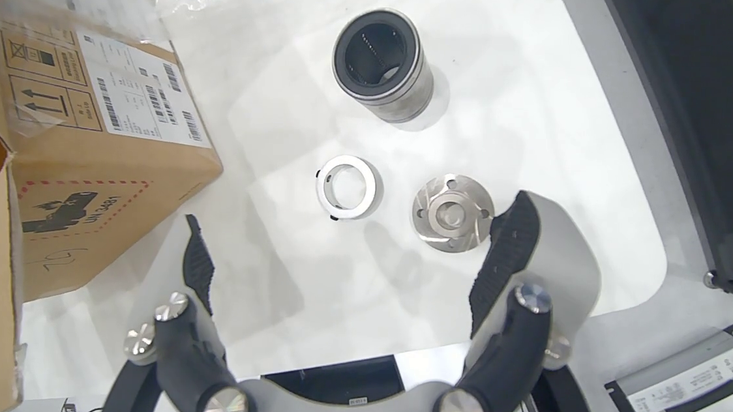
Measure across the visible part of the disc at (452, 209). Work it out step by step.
Physical size ≈ 5.8 cm
Opposite edges: (439, 250), (464, 176)
Apparent size = √((464 - 439)² + (250 - 176)²) = 78 px
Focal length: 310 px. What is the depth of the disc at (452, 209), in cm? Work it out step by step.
Depth = focal length · physical size / apparent size = 310 · 5.8 / 78 = 23.1 cm
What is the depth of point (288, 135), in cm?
27.7
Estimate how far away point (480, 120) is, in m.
0.215
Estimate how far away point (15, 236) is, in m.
0.144
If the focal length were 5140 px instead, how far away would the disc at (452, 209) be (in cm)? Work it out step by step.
Depth = focal length · physical size / apparent size = 5140 · 5.8 / 78 = 382.2 cm
